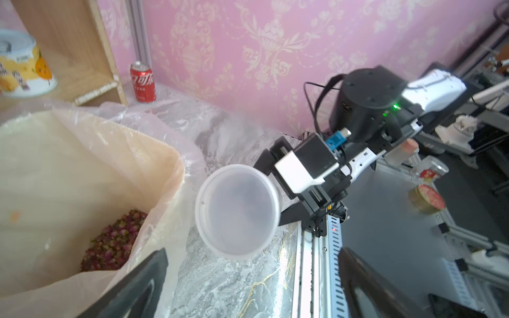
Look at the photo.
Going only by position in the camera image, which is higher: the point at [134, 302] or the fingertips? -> the fingertips
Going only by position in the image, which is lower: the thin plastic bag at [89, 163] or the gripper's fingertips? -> the gripper's fingertips
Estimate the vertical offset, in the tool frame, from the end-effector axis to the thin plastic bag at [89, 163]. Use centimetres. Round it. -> down by 5 centimetres
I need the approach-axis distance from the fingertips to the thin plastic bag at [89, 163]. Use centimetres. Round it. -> 18 centimetres
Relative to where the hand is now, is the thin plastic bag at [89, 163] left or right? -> left
